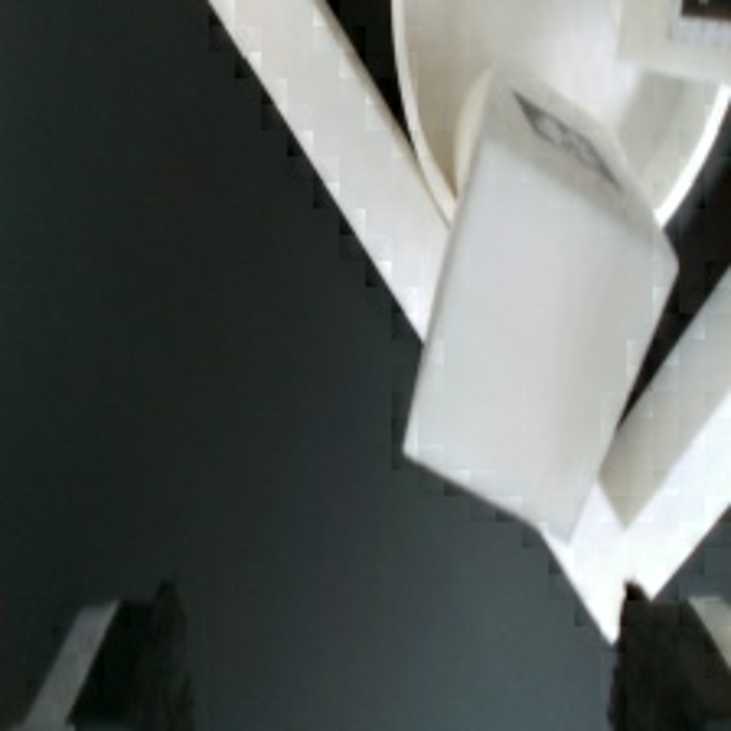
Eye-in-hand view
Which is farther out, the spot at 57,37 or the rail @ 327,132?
the spot at 57,37
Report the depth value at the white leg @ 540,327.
8.9 cm
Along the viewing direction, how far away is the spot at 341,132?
15.5 cm
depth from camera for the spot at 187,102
18.7 cm
